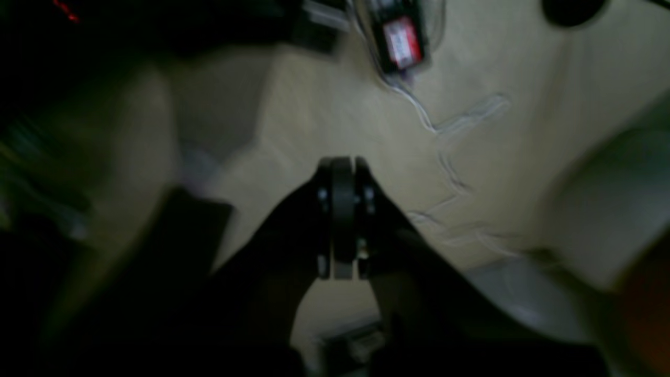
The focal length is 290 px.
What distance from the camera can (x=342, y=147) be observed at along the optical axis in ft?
0.789

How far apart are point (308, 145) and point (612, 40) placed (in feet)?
0.859

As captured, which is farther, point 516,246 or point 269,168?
point 516,246

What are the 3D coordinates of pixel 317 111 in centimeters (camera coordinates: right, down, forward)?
(-1.8, -6.2, 21.9)

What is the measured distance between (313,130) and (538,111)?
20.3 centimetres

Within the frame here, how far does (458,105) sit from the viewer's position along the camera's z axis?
0.238 meters

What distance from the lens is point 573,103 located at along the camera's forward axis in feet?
0.841

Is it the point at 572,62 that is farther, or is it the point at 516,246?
the point at 516,246

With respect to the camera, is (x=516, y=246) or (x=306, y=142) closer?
(x=306, y=142)

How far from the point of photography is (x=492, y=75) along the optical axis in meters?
0.228

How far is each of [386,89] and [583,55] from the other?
6.64 inches

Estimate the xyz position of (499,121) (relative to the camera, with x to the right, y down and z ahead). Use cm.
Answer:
(14.1, -6.3, 25.3)

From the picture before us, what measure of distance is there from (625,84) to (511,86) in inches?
4.69

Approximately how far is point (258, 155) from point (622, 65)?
1.056ft

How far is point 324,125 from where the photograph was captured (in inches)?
8.94

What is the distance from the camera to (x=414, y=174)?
0.269 meters

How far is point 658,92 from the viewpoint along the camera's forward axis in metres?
0.264

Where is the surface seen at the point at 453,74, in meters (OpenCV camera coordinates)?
(0.088, -0.092, 0.222)

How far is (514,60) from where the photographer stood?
0.223m

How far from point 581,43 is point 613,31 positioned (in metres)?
0.026

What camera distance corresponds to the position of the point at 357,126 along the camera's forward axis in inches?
9.14
